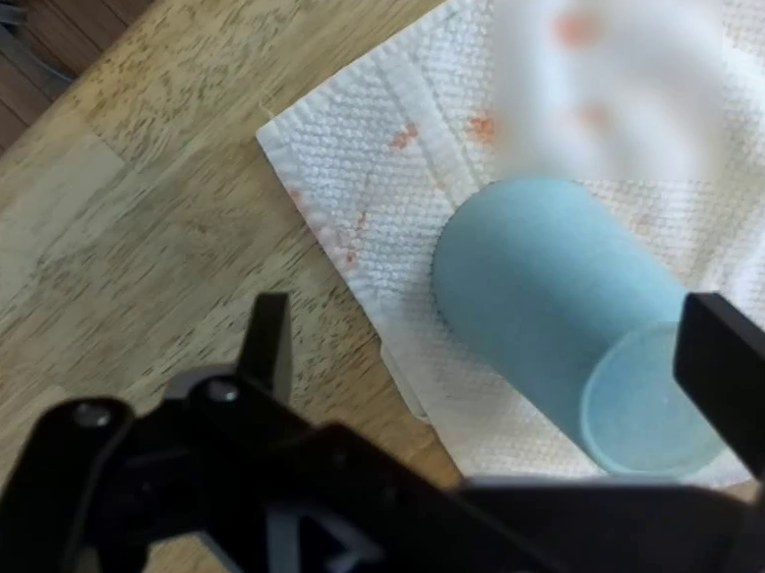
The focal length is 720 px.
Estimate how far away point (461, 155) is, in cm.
32.0
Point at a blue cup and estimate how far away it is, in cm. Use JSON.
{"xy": [559, 299], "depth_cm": 23.8}
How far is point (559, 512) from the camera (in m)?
0.090
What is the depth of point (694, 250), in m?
0.342
